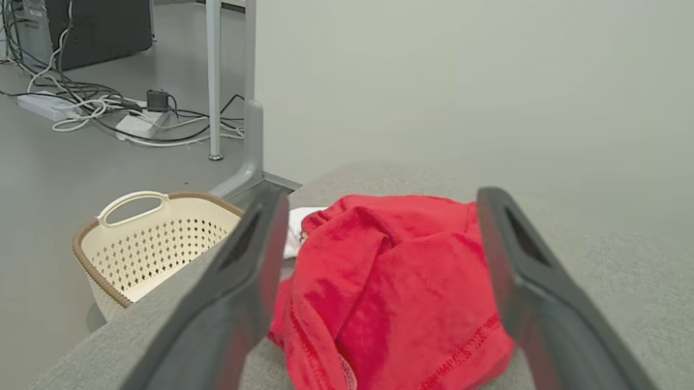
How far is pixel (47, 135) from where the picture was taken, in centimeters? It's 139.4 centimeters away.
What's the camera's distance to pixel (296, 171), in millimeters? Close to 1070 millimeters.
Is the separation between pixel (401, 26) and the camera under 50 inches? yes
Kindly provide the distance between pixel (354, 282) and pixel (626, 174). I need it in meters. Looks like 0.654 meters.
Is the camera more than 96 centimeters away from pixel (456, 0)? no
